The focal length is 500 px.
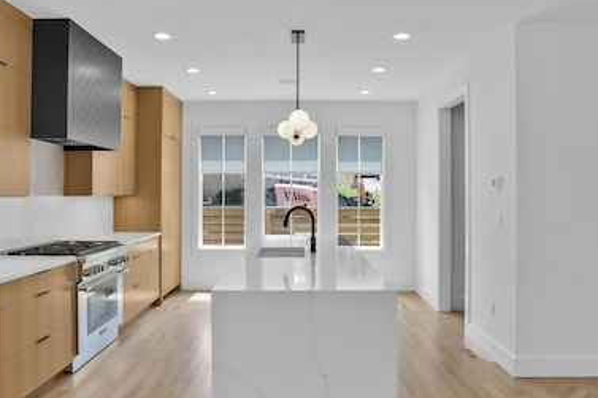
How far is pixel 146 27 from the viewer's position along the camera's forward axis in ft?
12.7

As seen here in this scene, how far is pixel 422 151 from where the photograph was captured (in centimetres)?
675

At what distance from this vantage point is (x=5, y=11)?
338 cm

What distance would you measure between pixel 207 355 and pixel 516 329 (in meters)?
2.50

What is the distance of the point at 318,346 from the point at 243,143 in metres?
4.93

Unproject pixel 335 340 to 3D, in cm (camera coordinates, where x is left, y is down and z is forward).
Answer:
(-18, 71, 251)

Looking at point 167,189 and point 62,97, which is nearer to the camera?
point 62,97

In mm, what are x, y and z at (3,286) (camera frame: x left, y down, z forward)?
(1726, 509, 2890)

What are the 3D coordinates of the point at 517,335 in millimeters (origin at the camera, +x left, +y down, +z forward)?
(-1666, 1038, 3832)

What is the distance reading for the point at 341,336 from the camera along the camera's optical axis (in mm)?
2509

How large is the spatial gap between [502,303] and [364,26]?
8.12ft

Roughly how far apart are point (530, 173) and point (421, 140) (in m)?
3.05

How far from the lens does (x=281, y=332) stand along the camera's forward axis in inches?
98.7

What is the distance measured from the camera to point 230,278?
2.70 meters

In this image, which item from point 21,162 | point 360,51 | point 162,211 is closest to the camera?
point 21,162

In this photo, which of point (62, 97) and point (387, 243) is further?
point (387, 243)

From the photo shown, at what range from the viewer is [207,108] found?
7.04m

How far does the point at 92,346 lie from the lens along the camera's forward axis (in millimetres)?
4128

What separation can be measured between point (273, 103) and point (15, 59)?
3.91 metres

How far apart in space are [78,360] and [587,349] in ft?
13.0

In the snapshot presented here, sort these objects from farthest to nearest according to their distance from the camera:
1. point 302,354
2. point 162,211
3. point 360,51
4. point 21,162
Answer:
point 162,211, point 360,51, point 21,162, point 302,354

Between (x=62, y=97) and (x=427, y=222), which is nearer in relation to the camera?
(x=62, y=97)

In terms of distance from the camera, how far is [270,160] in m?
7.11
